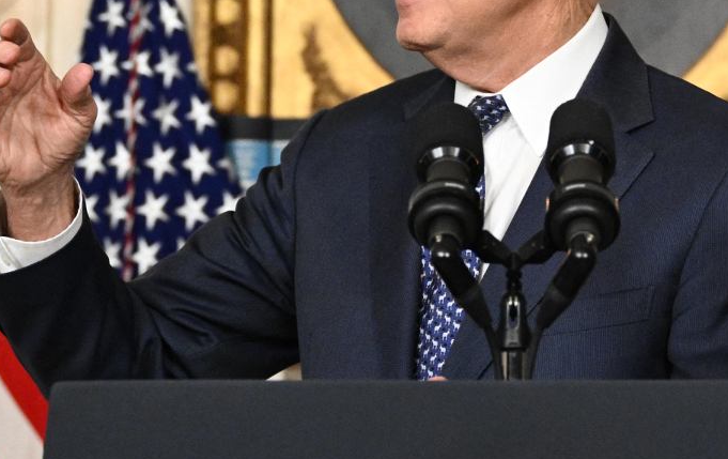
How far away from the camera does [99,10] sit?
9.31 metres

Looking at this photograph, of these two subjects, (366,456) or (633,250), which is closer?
(366,456)

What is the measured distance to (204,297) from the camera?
4.53 m

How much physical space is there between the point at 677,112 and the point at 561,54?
0.65 feet

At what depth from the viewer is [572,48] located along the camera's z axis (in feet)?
14.9

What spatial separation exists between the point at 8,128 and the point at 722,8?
5895 mm

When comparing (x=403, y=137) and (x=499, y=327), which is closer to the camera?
(x=499, y=327)

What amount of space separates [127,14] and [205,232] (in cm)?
470

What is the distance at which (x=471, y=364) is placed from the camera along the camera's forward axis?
3.89m

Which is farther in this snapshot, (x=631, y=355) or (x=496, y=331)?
(x=631, y=355)

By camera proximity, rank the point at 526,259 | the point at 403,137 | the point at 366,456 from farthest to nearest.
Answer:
the point at 403,137 → the point at 526,259 → the point at 366,456

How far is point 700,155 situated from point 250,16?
542 centimetres

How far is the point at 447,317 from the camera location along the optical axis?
4160 millimetres

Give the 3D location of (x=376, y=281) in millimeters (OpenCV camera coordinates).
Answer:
(14, 58, 4258)

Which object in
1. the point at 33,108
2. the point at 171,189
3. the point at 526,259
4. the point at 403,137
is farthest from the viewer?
the point at 171,189

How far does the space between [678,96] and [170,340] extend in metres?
0.66

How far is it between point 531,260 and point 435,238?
13 centimetres

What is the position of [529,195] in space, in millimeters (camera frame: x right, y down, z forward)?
(182, -37, 4205)

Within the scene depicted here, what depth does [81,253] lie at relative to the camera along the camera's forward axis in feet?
13.3

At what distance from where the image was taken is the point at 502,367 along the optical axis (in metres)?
3.01

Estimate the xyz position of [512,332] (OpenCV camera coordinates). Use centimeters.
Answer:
(12, 8, 300)

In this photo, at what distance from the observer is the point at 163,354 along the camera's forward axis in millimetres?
4442

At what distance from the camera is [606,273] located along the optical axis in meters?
4.08
